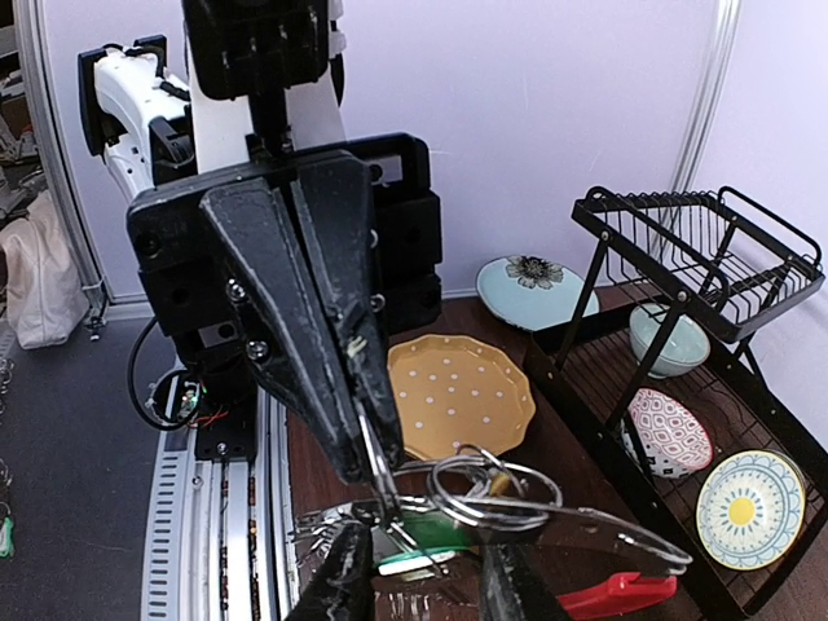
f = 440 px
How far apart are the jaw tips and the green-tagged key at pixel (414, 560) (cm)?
1.1 centimeters

